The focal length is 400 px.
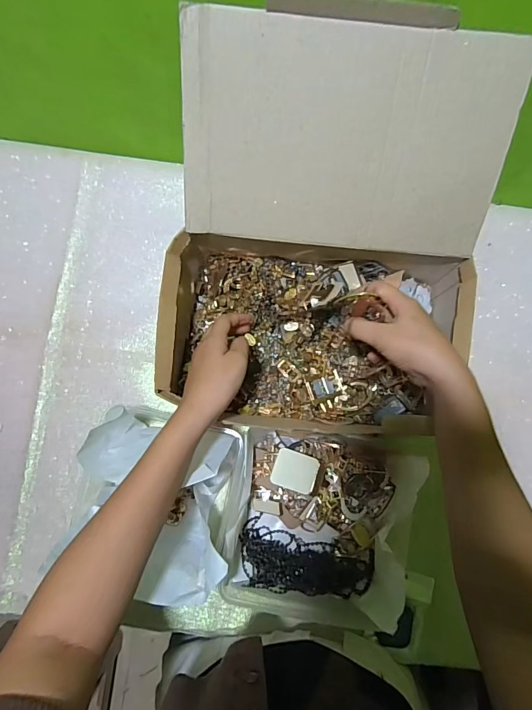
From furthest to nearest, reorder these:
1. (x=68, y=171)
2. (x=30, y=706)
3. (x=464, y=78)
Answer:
(x=68, y=171) → (x=464, y=78) → (x=30, y=706)

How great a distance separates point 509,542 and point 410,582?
0.24m

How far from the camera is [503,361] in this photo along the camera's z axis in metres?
0.53

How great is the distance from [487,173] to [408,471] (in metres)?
0.32

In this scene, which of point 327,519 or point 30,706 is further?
point 327,519

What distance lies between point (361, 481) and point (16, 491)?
16.66 inches

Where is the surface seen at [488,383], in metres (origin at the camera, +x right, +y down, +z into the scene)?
(0.306, 0.041, 0.538)

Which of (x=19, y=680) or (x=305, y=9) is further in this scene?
(x=305, y=9)

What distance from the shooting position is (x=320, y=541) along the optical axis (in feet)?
1.59

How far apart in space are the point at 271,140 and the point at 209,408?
10.73 inches

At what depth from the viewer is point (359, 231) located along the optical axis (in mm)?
439

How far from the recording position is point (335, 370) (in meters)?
0.50

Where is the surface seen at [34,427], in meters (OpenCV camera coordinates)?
(-0.293, 0.094, 0.522)

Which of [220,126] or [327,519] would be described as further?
[327,519]

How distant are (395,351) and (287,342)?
188mm

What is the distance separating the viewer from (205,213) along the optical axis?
443 mm

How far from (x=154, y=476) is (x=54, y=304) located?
328 millimetres

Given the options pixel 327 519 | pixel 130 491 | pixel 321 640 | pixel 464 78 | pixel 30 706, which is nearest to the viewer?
pixel 30 706

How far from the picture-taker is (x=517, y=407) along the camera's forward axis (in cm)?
51.7

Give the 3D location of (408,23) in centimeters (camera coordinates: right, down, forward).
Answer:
(12.1, -27.8, 34.9)

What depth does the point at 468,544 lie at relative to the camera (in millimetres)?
299

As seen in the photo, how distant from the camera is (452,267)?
47.7 cm

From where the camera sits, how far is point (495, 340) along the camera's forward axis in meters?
0.54
